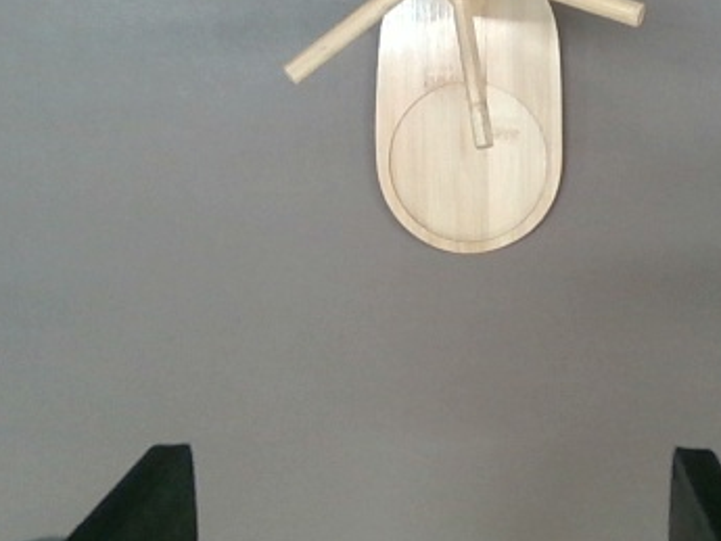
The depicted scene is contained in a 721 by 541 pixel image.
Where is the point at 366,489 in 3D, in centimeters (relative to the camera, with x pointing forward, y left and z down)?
(68.3, -0.8, 17.6)

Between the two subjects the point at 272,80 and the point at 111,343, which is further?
the point at 111,343

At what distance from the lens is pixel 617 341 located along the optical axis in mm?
617

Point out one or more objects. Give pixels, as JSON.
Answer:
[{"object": "rack", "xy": [462, 153]}]

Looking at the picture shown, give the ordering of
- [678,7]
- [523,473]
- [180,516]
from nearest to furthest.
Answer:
[180,516]
[678,7]
[523,473]

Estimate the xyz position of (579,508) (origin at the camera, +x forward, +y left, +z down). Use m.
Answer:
(0.655, -0.178, 0.192)

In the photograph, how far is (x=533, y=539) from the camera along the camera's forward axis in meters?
0.669

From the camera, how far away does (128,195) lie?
657 millimetres

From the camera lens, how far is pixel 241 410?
26.97 inches

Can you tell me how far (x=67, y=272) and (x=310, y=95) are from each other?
0.242 meters

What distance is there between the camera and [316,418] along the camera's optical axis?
2.217 ft

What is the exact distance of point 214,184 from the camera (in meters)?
0.643

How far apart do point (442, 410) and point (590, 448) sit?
12.2cm

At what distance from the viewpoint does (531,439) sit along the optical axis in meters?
0.648

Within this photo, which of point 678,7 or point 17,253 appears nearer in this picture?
point 678,7

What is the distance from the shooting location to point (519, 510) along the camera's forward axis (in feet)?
2.181

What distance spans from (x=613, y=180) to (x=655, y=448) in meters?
0.218

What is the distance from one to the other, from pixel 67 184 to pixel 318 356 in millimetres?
236
